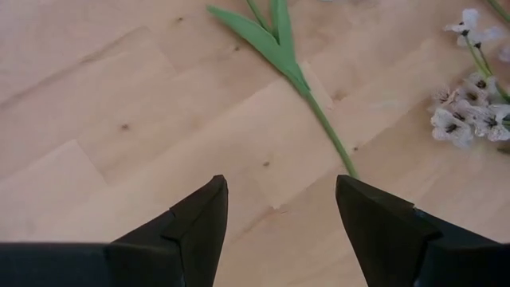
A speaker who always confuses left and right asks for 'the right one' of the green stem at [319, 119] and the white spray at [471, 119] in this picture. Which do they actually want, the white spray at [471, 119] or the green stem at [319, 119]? The green stem
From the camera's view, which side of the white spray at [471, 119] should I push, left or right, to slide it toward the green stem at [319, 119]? Right
